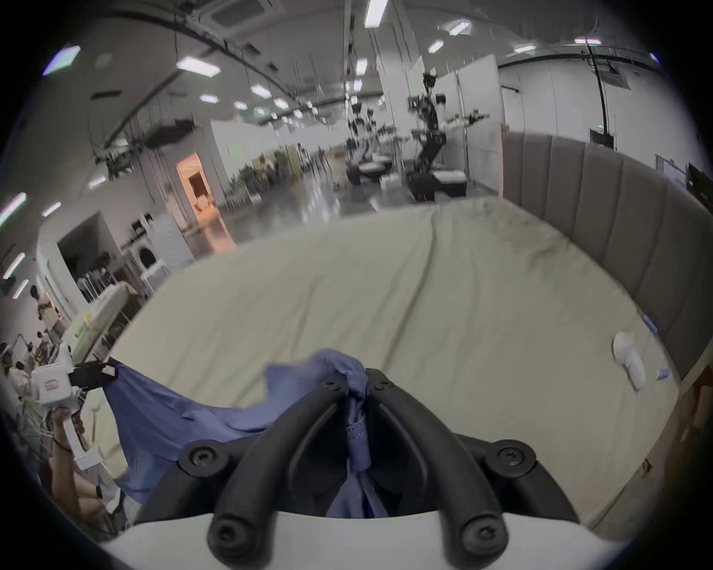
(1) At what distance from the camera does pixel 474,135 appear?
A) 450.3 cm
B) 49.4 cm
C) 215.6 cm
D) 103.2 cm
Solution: C) 215.6 cm
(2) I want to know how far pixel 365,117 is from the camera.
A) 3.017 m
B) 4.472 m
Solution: A) 3.017 m
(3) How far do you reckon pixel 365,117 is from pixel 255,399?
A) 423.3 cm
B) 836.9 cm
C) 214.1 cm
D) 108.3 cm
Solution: A) 423.3 cm
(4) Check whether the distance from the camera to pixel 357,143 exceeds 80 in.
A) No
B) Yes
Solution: B) Yes
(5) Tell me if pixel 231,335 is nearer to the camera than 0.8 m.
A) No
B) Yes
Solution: B) Yes
